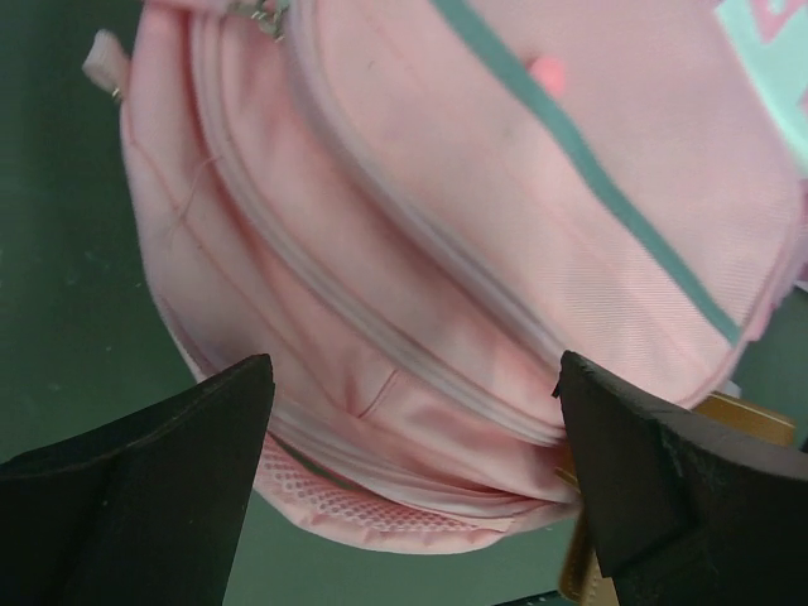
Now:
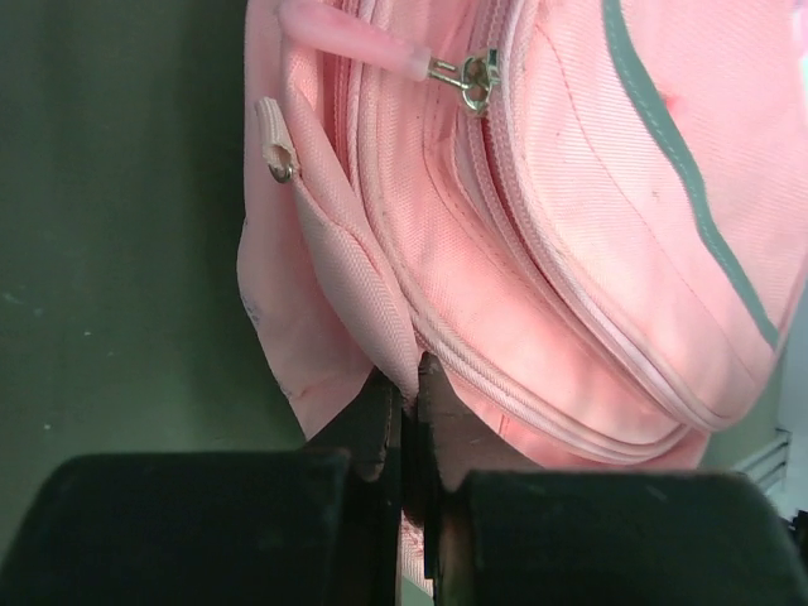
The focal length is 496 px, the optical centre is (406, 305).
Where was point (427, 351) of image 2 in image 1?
moved
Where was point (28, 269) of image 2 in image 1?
[102, 238]
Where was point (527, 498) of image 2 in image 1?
on the gripper
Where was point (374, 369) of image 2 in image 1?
moved
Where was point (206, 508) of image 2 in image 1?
on the gripper
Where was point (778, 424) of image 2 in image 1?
out of view
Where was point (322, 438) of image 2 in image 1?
on the gripper
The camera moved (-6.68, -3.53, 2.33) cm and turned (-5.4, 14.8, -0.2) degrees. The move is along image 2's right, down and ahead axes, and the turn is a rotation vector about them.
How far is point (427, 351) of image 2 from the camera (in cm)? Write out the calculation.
In image 1: it moved, so can't triangulate
Depth ≈ 14.4 cm
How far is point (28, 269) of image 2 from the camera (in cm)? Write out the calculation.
In image 1: (102, 238)
Lens distortion: small
Without the rotation = (102, 238) rotated by (5.4, -14.8, 0.2) degrees = (-122, 166)
Shift in x = -122 - 28 = -150 px
Pixels from centre = -122 - 406 = -528 px
Depth = (focal length · move right - pixels from centre · move ahead) / shift = (496 · (-6.68) - (-528) · 2.33) / (-150) = (-3313.28 - (-1230.24)) / (-150) = -2083.04 / (-150) = 13.9 cm
